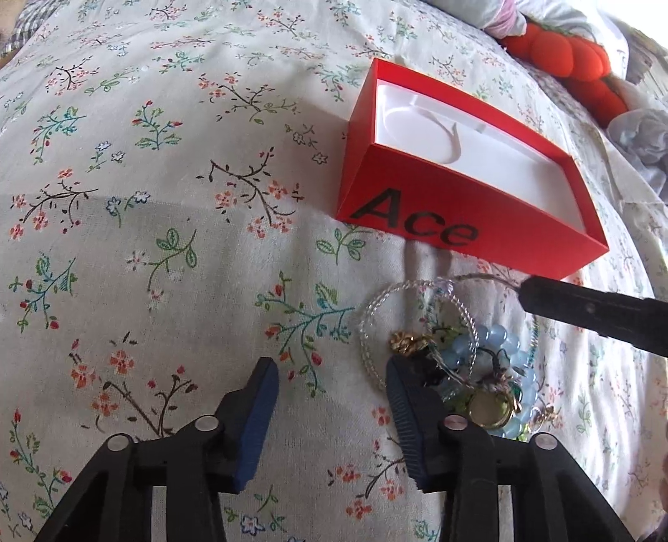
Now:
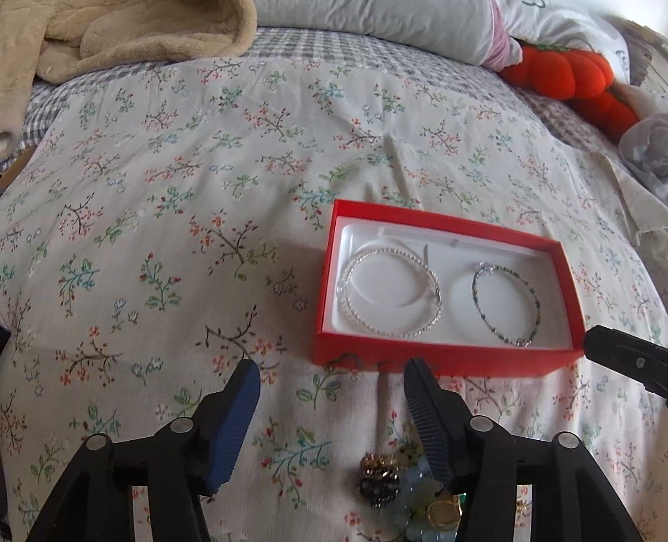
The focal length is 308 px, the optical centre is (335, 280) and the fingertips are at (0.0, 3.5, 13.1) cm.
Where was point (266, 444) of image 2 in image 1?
[273, 305]
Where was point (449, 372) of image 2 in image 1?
[476, 253]
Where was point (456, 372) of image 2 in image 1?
[482, 256]
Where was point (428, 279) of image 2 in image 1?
[459, 150]
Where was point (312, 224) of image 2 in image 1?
[333, 96]
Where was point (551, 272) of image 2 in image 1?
[563, 180]
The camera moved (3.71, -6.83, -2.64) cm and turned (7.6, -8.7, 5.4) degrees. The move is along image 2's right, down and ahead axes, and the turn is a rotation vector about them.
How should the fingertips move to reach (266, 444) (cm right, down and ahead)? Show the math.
In image 1: (273, 305)
Lens distortion: too large to triangulate
Depth by eye ≈ 16.4 cm
Right of the camera ≈ -4.2 cm
Down from the camera ≈ 9.9 cm
From the fingertips = (right, down, depth) − fingertips = (-4.2, 9.9, 16.4) − (0.0, 3.5, 13.1) = (-4.2, 6.4, 3.3) cm
Would the fingertips close on that exact spot? no
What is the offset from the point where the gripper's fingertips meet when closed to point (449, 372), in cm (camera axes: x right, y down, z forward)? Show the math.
In image 1: (476, 253)
Lens distortion: too large to triangulate
Depth by eye ≈ 18.7 cm
Right of the camera ≈ 7.6 cm
Down from the camera ≈ 6.1 cm
From the fingertips = (right, down, depth) − fingertips = (7.6, 6.1, 18.7) − (0.0, 3.5, 13.1) = (7.6, 2.6, 5.6) cm
Would the fingertips close on that exact spot? no
